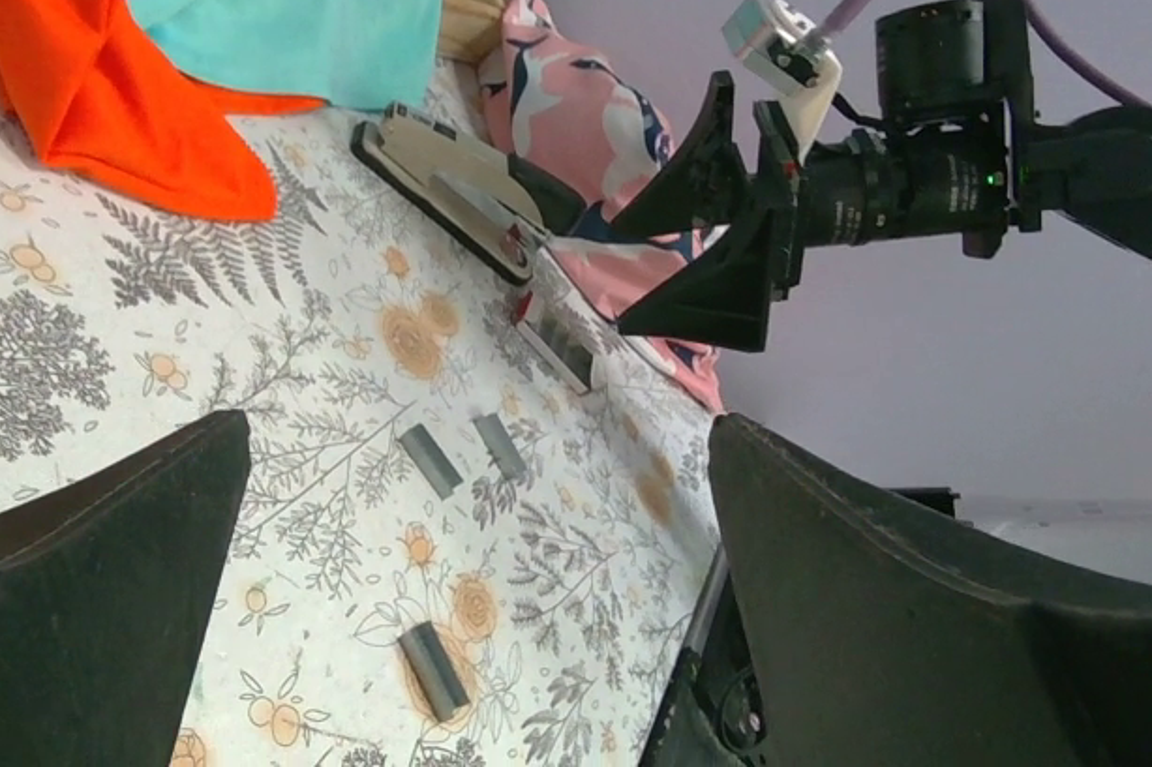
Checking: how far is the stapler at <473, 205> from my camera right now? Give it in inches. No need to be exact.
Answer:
22in
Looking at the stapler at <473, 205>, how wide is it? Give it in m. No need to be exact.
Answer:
0.06m
